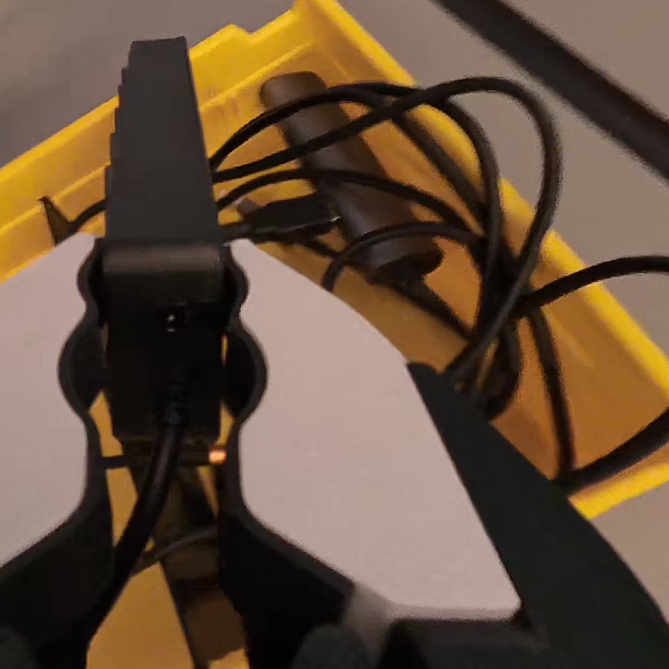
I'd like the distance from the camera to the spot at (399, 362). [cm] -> Approx. 10.0 cm
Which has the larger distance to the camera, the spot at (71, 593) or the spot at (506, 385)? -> The spot at (506, 385)
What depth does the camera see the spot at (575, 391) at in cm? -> Approx. 22.6 cm
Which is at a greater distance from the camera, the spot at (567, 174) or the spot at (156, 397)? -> The spot at (567, 174)
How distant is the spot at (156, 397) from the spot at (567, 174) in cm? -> Approx. 25.3 cm
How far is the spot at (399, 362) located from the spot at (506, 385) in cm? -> Approx. 13.5 cm
